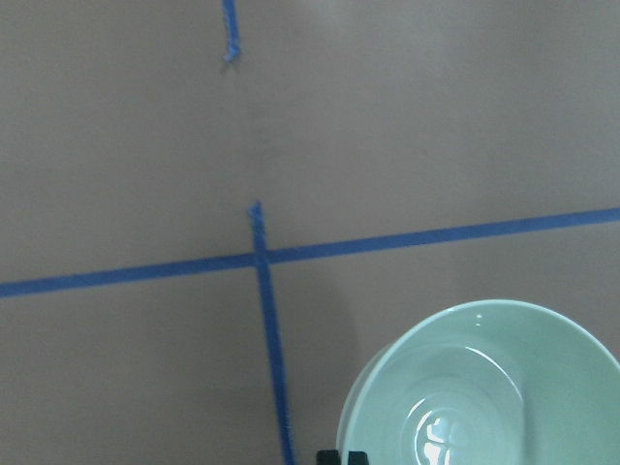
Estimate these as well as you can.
Of point x=585, y=420 and point x=292, y=100, the more remote from the camera is point x=292, y=100.
The distance from the camera to point x=561, y=287 is 33 cm.
Between point x=571, y=419 and point x=267, y=305, the greater distance from the camera belongs to point x=267, y=305.
Relative to the camera, point x=78, y=180 sits at a depth of 33 cm.
The picture puts point x=418, y=250 at a depth of 33 cm.
The distance from point x=267, y=305 to point x=78, y=180 is 16 cm.
A straight line from point x=585, y=420 to point x=292, y=100 would be 28 cm long.
